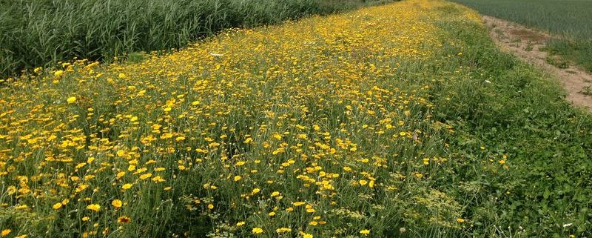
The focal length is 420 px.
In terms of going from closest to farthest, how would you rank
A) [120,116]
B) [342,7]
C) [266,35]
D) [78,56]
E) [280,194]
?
[280,194]
[120,116]
[78,56]
[266,35]
[342,7]

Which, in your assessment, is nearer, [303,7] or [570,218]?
[570,218]

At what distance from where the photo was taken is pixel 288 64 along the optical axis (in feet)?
21.2

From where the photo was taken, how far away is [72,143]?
3.12 m

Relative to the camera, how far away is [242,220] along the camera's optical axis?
115 inches

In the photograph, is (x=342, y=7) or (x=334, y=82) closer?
(x=334, y=82)

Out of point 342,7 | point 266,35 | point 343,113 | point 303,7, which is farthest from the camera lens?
point 342,7

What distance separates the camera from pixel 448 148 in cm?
439

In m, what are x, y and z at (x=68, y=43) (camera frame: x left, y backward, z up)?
(4.12, -7.51, 1.37)

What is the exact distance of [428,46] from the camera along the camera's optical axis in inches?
346

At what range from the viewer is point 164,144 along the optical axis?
11.7 feet

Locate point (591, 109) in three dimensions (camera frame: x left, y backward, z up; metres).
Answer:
(-4.56, -6.40, 0.15)

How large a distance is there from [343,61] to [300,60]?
70 centimetres

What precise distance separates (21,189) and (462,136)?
420cm

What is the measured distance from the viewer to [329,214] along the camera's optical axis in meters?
2.81

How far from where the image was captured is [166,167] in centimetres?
319

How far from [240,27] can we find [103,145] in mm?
8953

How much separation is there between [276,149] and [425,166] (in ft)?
4.76

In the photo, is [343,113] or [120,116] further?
[343,113]

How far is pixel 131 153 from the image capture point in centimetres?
293

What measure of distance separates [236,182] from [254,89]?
6.90ft

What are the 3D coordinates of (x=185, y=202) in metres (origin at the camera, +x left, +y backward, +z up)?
(0.78, -2.92, -0.58)

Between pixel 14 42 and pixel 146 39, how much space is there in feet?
7.66
